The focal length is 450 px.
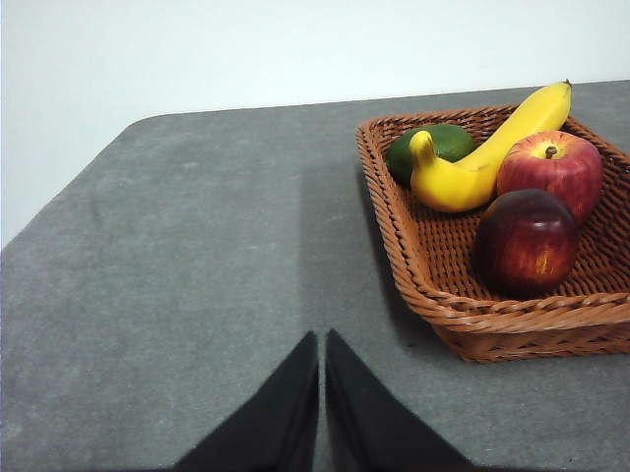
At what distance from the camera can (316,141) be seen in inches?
22.50

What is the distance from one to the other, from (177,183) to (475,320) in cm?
37.3

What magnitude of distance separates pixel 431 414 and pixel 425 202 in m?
0.167

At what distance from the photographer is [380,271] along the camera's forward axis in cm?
33.4

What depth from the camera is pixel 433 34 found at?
663 millimetres

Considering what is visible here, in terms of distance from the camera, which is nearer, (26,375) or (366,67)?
(26,375)

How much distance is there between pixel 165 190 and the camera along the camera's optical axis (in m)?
0.472

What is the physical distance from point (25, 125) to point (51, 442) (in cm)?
62.9

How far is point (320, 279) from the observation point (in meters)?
0.331

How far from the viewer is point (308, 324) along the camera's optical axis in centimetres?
29.2

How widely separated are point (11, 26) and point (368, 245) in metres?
0.613

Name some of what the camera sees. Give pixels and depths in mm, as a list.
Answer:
- wicker basket (491,319): 206 mm
- red apple (551,171): 303 mm
- brown woven basket (512,319): 206 mm
- plum (527,242): 257 mm

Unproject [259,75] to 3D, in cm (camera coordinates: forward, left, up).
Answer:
(67.6, 9.5, 24.4)

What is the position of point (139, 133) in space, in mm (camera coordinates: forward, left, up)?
(649, 265, 150)

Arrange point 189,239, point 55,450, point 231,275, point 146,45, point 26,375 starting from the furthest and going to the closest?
1. point 146,45
2. point 189,239
3. point 231,275
4. point 26,375
5. point 55,450

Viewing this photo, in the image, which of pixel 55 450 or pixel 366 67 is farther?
pixel 366 67

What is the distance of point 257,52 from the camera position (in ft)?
2.163

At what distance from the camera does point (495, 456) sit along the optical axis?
21.2 centimetres
